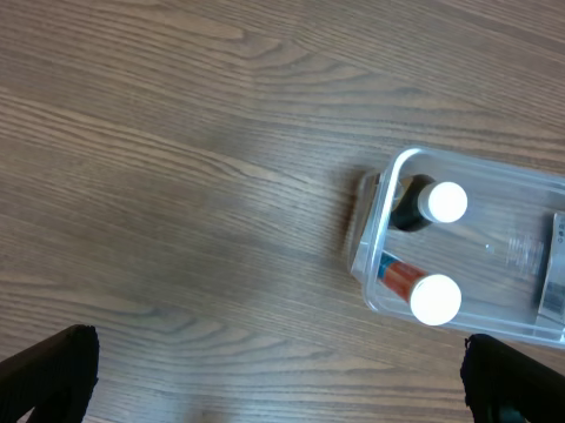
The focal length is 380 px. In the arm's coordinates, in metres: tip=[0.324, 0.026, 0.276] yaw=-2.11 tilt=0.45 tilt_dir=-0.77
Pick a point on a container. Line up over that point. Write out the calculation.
Container: pixel (487, 248)
Where the gripper would land: (247, 241)
Error right in the picture ≈ 0.250 m
Error up in the picture ≈ -0.009 m
Picture right, in the arm's axes = (cos(yaw), sin(yaw)) = (cos(-2.11), sin(-2.11)) = (-0.513, -0.858)
Picture up, in the arm's axes = (-sin(yaw), cos(yaw)) = (0.858, -0.513)
Move = error right × picture right + error up × picture up = 0.250 × (-0.513, -0.858) + (-0.009) × (0.858, -0.513) = (-0.136, -0.210) m
Target = tip + move = (0.324, 0.026) + (-0.136, -0.210) = (0.188, -0.184) m
Distance to move = √((-0.136)² + (-0.210)²) = 0.250 m
Lined up already (within 0.02 m)? 0.250 ≥ 0.02, so no
